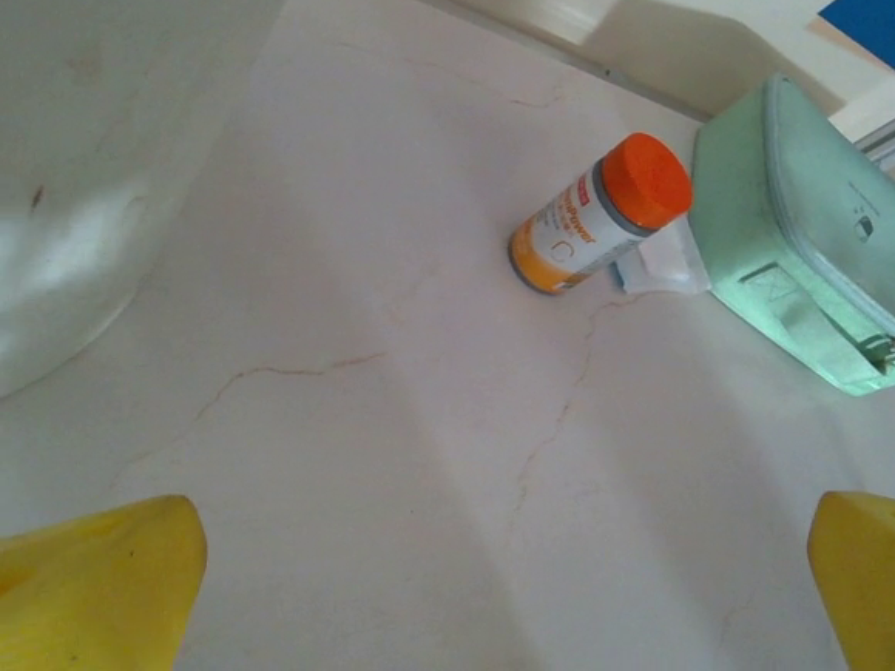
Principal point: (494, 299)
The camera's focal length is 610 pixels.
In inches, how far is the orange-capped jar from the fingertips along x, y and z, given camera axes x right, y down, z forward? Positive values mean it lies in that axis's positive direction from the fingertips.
(2.8, -3.6, 8.5)
